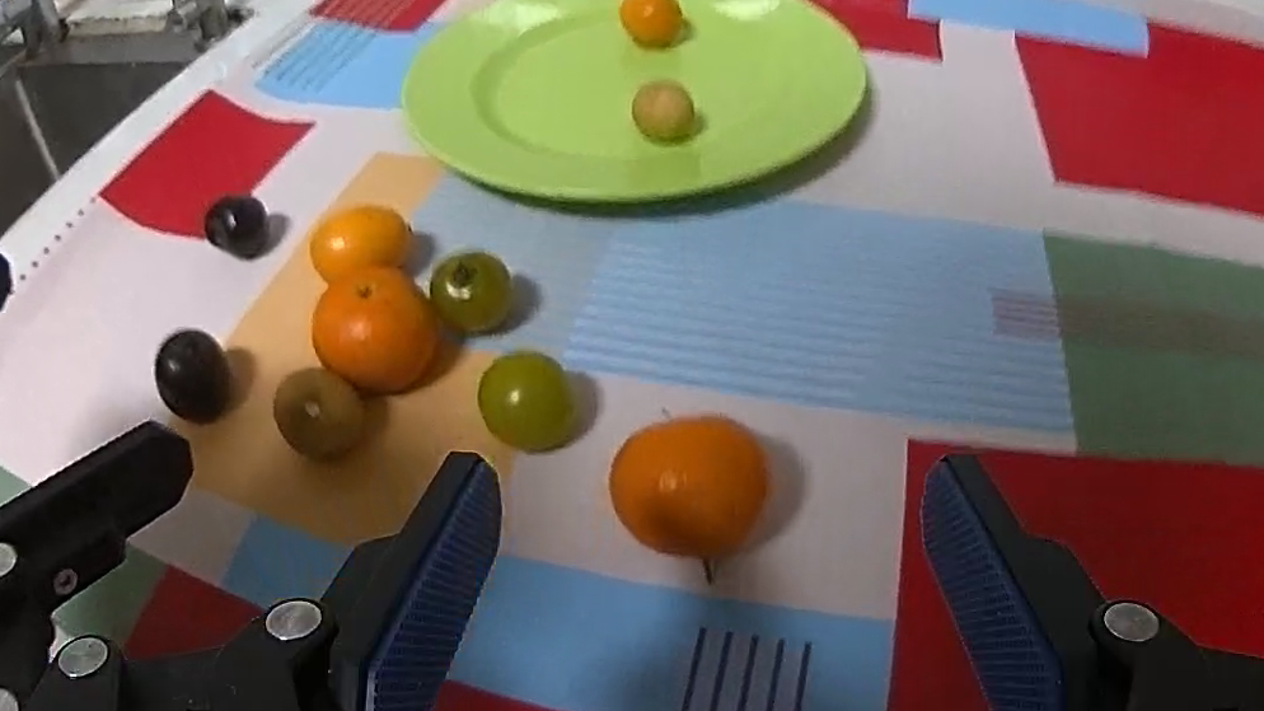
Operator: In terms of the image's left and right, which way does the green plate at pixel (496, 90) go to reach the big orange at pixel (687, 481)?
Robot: Right.
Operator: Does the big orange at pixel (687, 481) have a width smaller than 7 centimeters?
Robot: Yes.
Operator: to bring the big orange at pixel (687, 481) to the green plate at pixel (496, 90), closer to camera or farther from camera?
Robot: Farther.
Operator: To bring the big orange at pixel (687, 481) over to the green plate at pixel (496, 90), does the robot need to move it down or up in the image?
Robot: Up.
